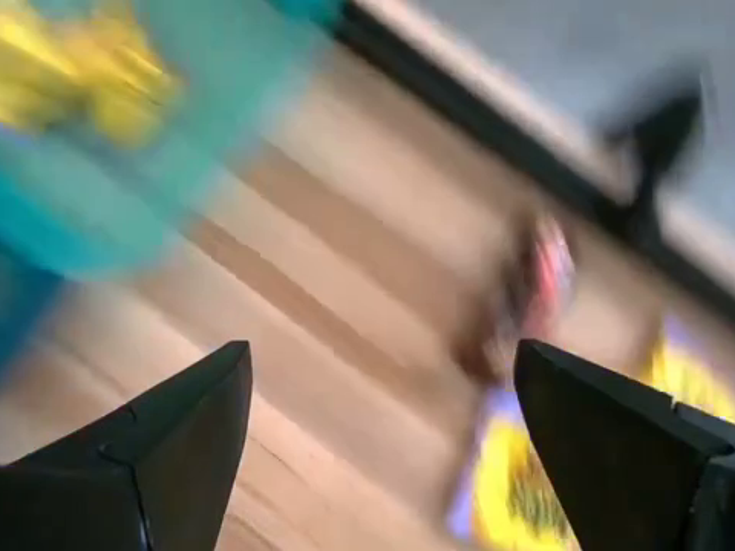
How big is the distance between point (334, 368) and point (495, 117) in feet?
0.54

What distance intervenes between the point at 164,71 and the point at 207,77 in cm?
2.5

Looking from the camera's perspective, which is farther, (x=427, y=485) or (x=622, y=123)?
(x=622, y=123)

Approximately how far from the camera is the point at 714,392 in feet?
0.91

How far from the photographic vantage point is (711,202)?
0.958 feet

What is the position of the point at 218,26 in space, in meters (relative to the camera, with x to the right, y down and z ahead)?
(-0.087, -0.144, 0.282)

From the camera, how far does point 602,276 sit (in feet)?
0.94

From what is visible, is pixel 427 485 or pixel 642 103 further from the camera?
pixel 642 103

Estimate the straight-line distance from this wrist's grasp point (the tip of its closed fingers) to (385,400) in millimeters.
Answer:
173

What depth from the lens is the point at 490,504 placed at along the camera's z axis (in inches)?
10.52

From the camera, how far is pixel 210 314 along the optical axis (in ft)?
0.89

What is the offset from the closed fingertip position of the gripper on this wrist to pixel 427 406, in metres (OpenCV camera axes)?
(0.028, 0.054, 0.167)

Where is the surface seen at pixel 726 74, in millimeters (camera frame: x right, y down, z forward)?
(211, -119, 301)

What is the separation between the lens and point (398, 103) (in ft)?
0.94

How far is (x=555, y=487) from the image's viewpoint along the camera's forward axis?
0.09 metres

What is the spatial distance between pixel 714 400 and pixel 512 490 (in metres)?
0.12

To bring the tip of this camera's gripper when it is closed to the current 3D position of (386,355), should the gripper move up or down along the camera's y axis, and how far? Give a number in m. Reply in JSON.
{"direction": "down", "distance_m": 0.026}

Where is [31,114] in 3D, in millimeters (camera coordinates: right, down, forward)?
(-183, -88, 259)

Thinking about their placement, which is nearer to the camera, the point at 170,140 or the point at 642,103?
the point at 170,140

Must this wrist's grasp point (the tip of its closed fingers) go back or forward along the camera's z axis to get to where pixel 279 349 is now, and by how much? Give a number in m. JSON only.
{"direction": "forward", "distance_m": 0.164}

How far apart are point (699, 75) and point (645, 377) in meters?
0.18

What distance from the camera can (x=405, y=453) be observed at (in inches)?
10.78

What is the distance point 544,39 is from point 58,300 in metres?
0.32

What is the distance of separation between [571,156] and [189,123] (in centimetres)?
21.4

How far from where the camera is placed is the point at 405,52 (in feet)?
0.92
